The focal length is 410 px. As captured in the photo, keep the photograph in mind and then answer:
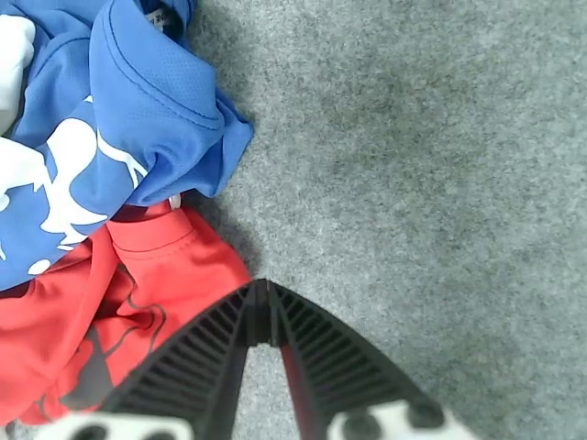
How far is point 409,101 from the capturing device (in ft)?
0.747

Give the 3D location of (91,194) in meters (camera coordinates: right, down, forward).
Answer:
(-0.092, -0.012, 0.190)

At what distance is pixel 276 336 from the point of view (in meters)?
0.116

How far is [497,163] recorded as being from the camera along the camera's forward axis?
22.5 cm

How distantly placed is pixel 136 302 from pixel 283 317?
143 mm

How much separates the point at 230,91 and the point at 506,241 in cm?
17.5

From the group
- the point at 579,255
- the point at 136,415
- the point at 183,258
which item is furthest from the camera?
the point at 579,255

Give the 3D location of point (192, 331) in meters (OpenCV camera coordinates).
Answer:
(-0.026, 0.028, 0.106)

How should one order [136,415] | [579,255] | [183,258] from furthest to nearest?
[579,255] > [183,258] > [136,415]

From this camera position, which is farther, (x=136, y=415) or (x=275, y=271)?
(x=275, y=271)

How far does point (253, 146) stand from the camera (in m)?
0.237

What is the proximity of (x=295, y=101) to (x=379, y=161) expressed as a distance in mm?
58

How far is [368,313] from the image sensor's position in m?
0.237

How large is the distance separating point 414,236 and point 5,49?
0.241 metres

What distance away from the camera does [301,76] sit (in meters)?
0.232

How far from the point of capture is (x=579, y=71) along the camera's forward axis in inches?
8.56

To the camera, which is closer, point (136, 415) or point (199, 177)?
point (136, 415)

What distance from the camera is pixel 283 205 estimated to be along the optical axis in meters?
0.238

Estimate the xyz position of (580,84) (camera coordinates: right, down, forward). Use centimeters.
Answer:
(15.2, -7.2, 21.8)

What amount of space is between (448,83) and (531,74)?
0.043 meters

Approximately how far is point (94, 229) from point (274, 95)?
119 millimetres

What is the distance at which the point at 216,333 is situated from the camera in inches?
4.18
